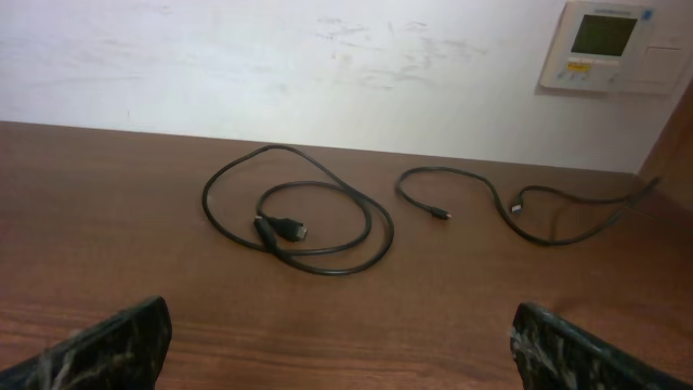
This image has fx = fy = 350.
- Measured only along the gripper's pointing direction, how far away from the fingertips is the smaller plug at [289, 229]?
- ~26.7 cm.
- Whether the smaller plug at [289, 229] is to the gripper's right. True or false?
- False.
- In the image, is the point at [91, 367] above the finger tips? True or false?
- False.
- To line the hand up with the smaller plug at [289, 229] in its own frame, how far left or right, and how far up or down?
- 6.2 cm left, 12.7 cm down.
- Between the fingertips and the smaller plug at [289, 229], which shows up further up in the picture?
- The smaller plug at [289, 229].
